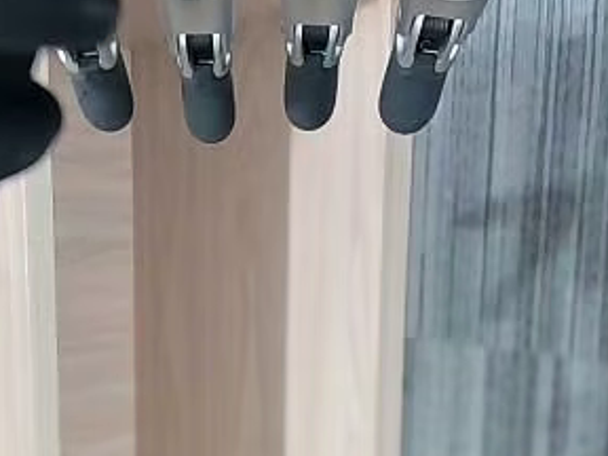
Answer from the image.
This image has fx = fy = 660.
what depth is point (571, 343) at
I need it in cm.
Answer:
65.8
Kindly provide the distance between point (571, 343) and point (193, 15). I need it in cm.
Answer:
60.6
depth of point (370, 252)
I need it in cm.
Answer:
68.5
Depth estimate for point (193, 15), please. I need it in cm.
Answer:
13.2
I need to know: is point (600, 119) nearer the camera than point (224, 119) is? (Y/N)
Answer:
N
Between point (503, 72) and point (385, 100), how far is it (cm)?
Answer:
54.1
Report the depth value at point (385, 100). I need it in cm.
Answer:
18.3
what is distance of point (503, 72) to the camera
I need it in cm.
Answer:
68.7
